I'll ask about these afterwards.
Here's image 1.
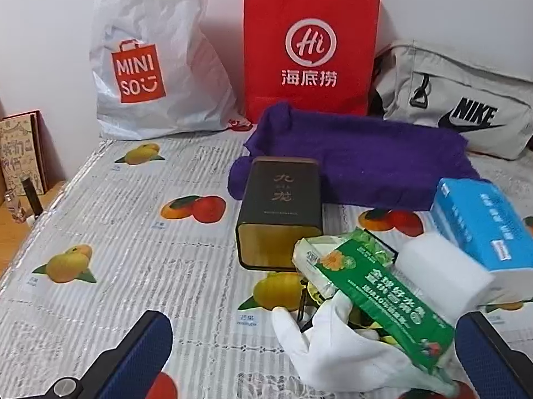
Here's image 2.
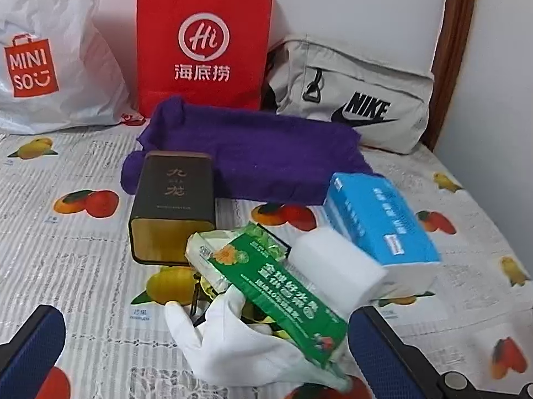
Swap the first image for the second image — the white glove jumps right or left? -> left
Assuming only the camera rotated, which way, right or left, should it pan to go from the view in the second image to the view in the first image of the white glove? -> left
